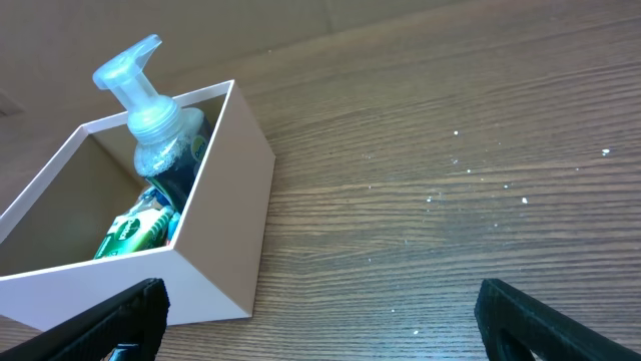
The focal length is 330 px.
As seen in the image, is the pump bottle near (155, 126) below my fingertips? No.
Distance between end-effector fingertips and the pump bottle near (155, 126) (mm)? About 213 mm straight-line.
